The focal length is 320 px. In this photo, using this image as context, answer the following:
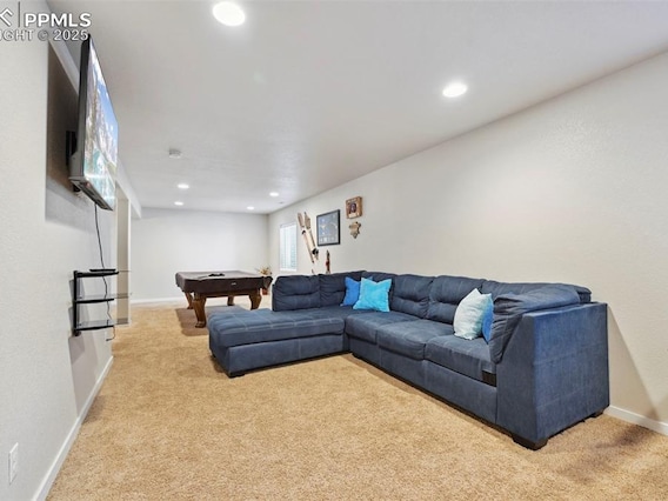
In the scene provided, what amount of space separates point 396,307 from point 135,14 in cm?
345

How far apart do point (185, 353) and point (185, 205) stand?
4873 mm

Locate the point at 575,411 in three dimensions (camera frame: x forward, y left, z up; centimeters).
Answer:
(212, -153, -102)

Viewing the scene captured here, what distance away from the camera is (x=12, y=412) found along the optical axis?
1.18 metres

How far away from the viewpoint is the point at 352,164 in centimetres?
449

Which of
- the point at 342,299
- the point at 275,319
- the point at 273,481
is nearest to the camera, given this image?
the point at 273,481

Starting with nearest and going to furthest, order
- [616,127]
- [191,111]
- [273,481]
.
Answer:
[273,481]
[616,127]
[191,111]

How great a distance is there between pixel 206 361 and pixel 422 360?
7.21ft

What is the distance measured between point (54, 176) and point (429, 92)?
101 inches

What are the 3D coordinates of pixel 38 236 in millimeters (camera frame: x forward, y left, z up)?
(1426, 1364, 63)

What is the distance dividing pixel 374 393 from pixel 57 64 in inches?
119

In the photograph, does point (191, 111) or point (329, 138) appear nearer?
point (191, 111)

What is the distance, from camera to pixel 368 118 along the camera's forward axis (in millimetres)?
3035

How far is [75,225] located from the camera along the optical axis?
200 centimetres

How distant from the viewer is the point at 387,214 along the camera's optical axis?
15.1 feet

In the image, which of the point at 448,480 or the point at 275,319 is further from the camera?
the point at 275,319

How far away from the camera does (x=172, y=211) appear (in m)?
8.07

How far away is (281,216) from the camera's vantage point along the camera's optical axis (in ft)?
27.4

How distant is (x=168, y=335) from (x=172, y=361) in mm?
1224

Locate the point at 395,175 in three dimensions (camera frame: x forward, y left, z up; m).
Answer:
(4.45, -0.83, 1.02)

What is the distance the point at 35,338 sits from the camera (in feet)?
4.58

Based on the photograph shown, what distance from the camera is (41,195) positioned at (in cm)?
147

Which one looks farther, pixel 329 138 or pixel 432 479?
pixel 329 138
